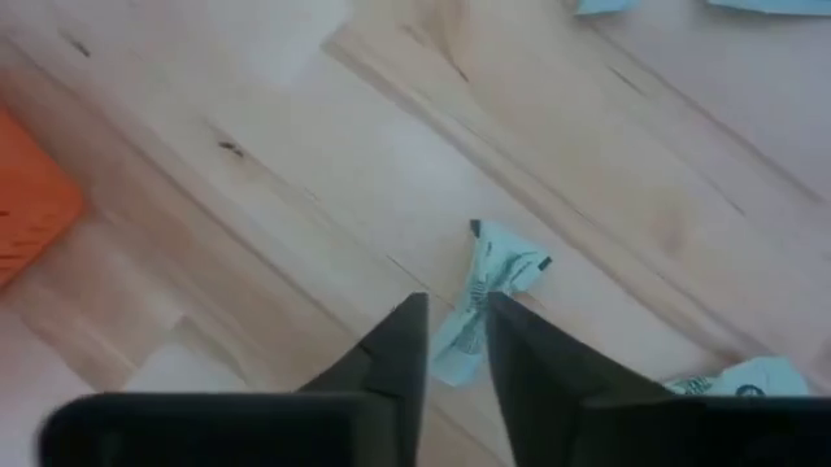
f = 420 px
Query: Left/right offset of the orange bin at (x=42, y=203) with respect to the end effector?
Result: From here, 133 millimeters to the left.
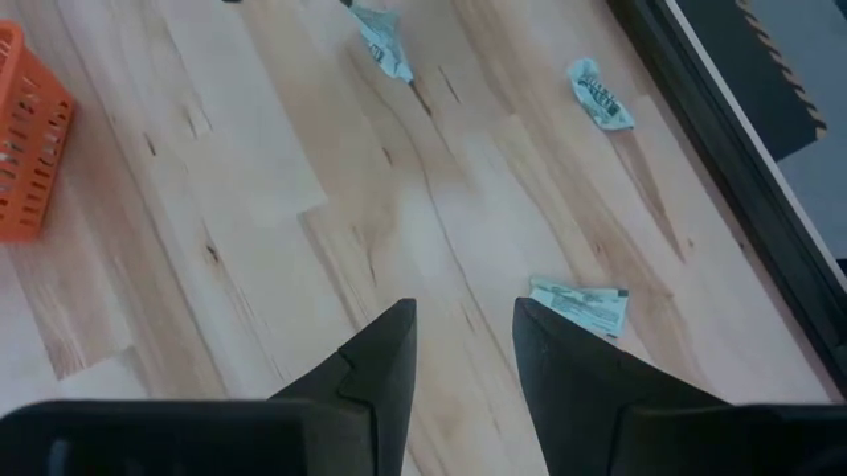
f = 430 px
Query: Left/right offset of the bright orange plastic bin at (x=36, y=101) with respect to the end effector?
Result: From here, 214 millimeters to the left.
